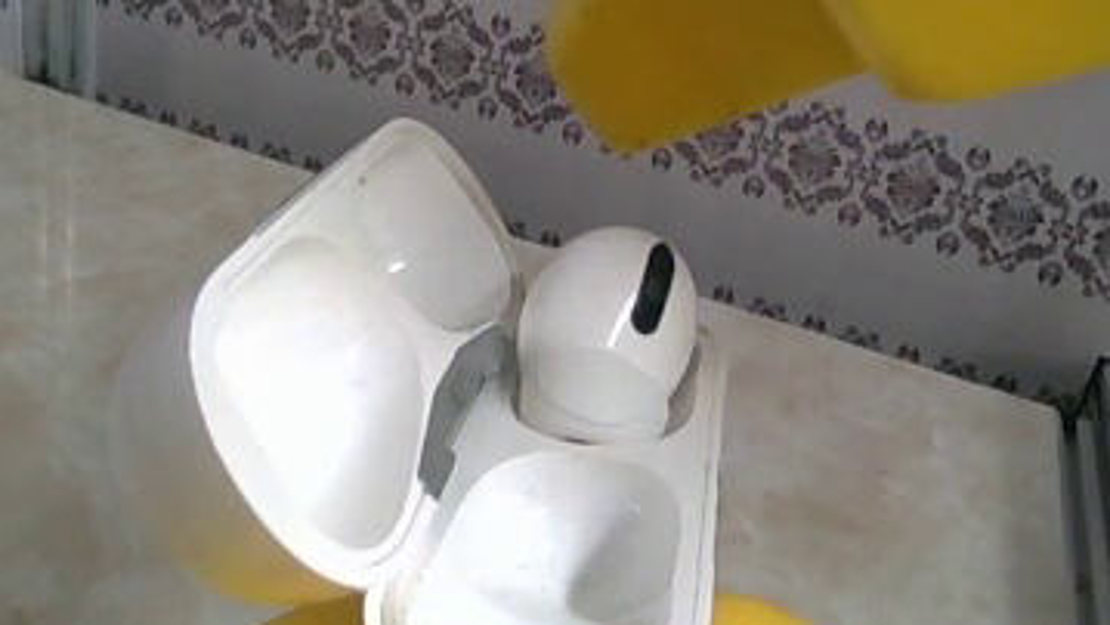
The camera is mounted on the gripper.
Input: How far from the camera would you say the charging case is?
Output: About 7.8 centimetres
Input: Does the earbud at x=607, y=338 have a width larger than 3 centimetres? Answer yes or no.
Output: No
